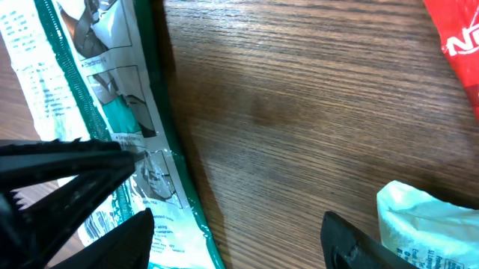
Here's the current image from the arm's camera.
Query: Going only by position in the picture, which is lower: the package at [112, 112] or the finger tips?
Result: the finger tips
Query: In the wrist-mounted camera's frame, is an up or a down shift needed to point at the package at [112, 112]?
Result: up
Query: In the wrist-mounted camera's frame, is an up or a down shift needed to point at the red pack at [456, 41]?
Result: up
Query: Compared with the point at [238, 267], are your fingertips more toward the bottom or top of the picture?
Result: top
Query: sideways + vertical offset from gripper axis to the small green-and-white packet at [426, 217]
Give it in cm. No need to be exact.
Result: right by 7, up by 1
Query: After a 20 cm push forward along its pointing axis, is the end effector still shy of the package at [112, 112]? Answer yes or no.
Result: no
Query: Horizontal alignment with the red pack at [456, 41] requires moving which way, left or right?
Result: right
